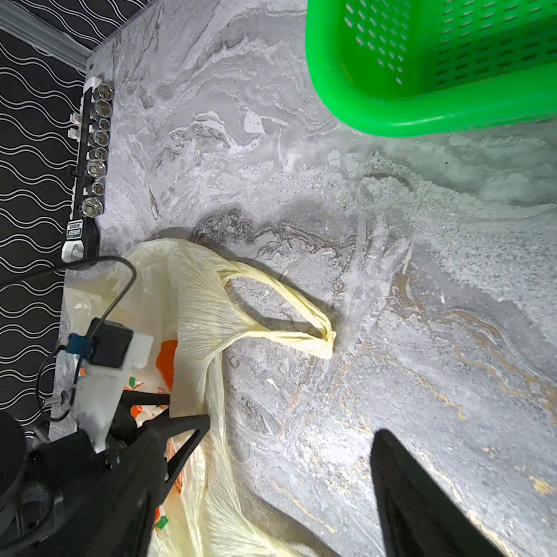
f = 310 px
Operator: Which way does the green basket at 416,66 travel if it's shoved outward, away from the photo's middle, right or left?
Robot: right
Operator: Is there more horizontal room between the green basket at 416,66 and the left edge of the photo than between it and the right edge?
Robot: yes
